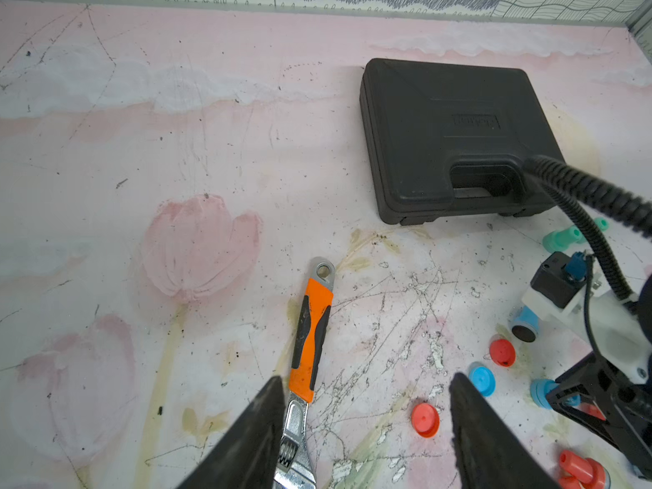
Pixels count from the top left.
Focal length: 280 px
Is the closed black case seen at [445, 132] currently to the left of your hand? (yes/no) no
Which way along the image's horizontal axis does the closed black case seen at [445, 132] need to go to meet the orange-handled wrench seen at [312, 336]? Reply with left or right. left
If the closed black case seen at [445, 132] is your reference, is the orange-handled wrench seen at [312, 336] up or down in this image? down
